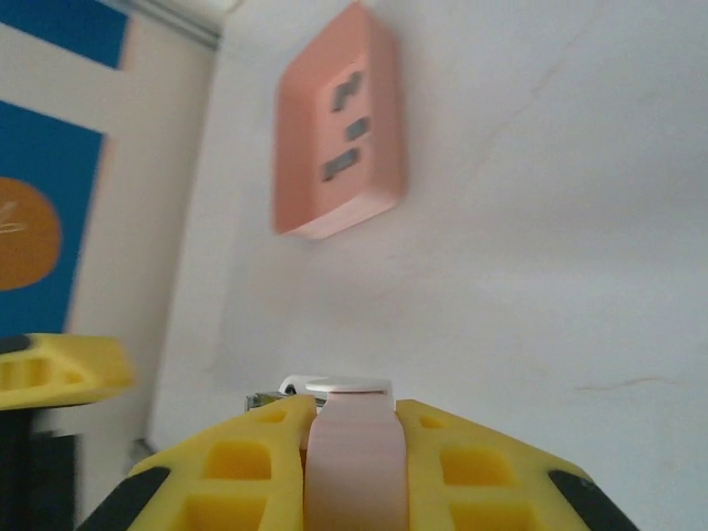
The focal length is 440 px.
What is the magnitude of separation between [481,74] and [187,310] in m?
0.515

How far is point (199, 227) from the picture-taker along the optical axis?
66.0 cm

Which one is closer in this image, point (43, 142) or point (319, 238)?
point (319, 238)

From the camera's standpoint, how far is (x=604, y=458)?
0.659ft

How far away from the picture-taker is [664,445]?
0.607 feet

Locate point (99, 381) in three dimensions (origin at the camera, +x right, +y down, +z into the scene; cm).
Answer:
(-9.2, 4.2, 15.7)

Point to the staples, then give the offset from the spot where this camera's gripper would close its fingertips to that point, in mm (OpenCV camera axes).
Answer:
(357,128), offset (4, -154, 289)

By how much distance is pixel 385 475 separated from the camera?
6.6 cm

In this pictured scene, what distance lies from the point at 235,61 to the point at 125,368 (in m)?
0.629

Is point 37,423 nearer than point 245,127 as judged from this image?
Yes

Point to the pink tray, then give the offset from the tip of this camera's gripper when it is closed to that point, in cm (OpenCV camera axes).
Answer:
(376, 66), offset (1.8, -18.7, 24.1)

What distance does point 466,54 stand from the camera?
1.022 ft

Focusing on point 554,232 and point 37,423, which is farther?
point 554,232

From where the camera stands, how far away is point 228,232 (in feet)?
1.887

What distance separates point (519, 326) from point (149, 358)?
67.3 centimetres

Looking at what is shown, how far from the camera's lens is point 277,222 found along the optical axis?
390 mm

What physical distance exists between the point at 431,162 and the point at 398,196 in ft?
0.114

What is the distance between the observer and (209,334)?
0.561 metres

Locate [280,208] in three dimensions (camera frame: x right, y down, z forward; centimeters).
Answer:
(-6.5, -5.2, 39.7)

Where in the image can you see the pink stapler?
(352, 466)
